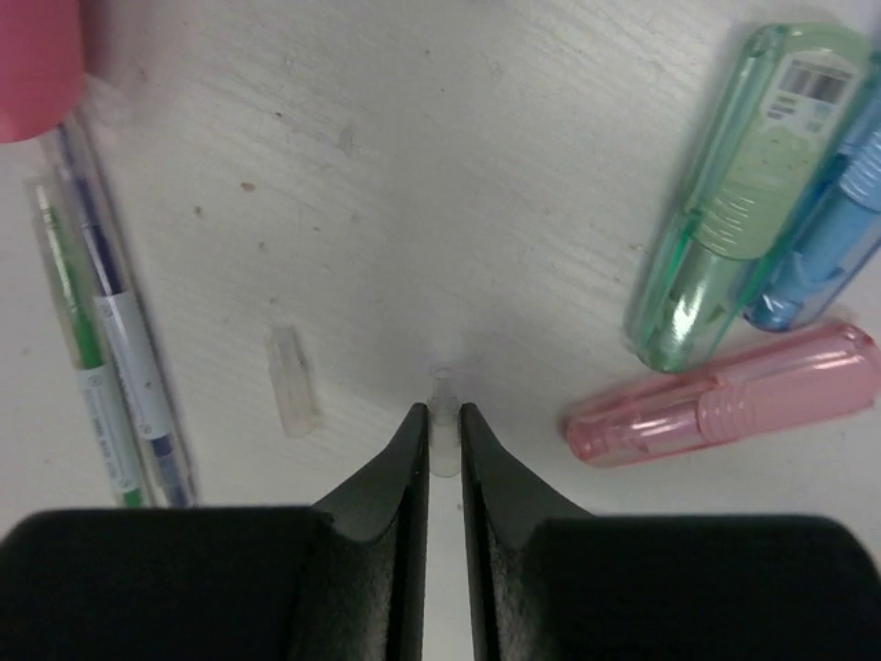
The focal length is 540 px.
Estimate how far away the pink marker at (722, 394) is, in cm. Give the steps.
Real size ≈ 2.3 cm
Opposite edges: (715, 363), (734, 440)
Apparent size = √((734 - 715)² + (440 - 363)²) = 79 px
Depth = focal length · real size / apparent size = 540 · 2.3 / 79 = 15.7 cm
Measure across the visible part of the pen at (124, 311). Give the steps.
Real size ≈ 1.1 cm
Opposite edges: (100, 320), (138, 307)
Apparent size = √((138 - 100)² + (320 - 307)²) = 40 px
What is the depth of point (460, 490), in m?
0.184
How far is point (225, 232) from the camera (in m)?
0.143
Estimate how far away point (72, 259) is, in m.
0.146
